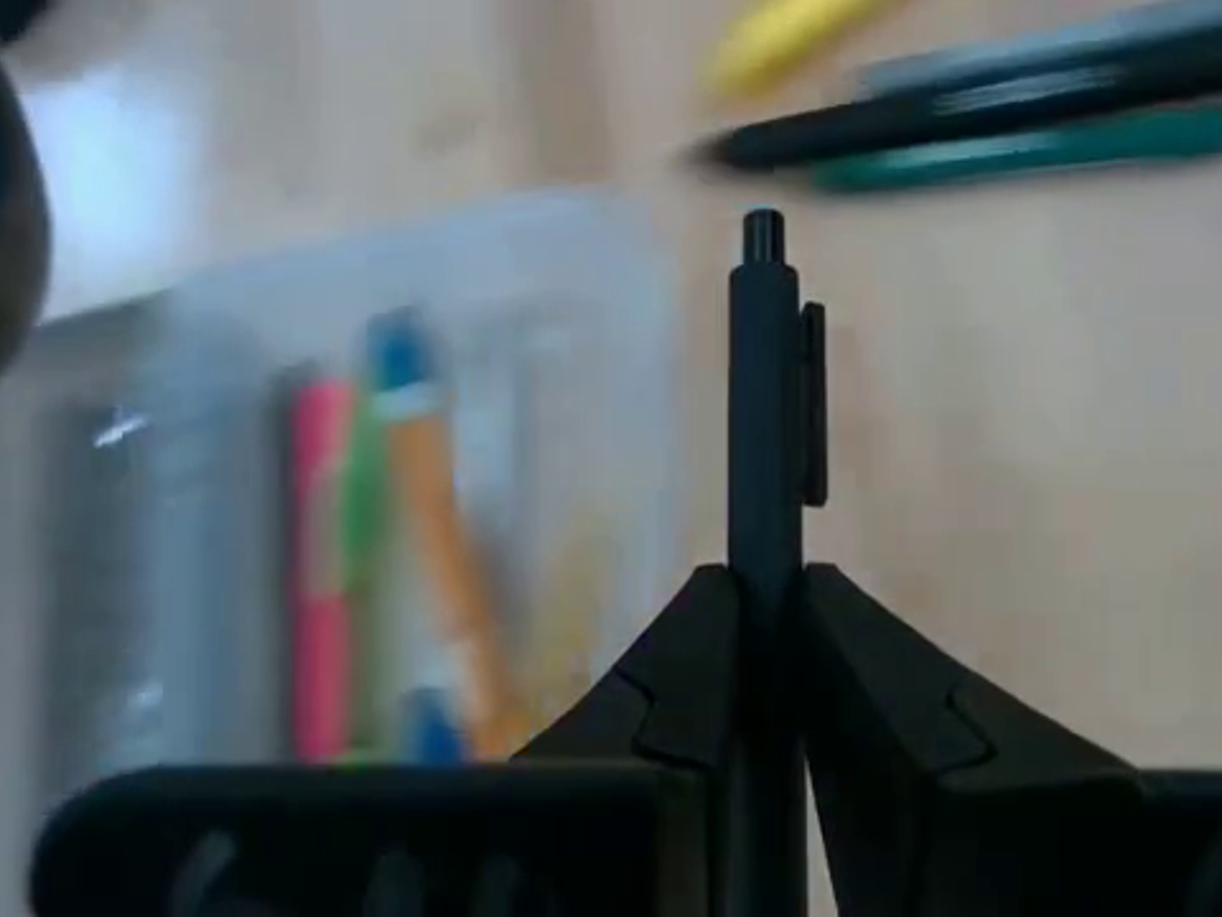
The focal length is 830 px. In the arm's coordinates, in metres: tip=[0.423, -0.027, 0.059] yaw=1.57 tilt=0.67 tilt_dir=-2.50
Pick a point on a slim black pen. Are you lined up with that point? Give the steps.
Slim black pen: pixel (767, 383)
Spot straight below the gripper: (881, 609)
Offset right in the image ≈ 0.003 m
Offset up in the image ≈ 0.028 m
Image right, in the arm's axes = (cos(yaw), sin(yaw)) = (cos(1.57), sin(1.57)) = (0.001, 1.000)
Image up, in the arm's axes = (-sin(yaw), cos(yaw)) = (-1.000, 0.001)
Move = offset right × image right + offset up × image up = 0.003 × (0.001, 1.000) + 0.028 × (-1.000, 0.001) = (-0.028, 0.003) m
Target = tip + move = (0.423, -0.027) + (-0.028, 0.003) = (0.395, -0.024) m
Length of the move = √((-0.028)² + 0.003²) = 0.028 m
Lined up (within 0.02 m)? 0.028 ≥ 0.02, so no
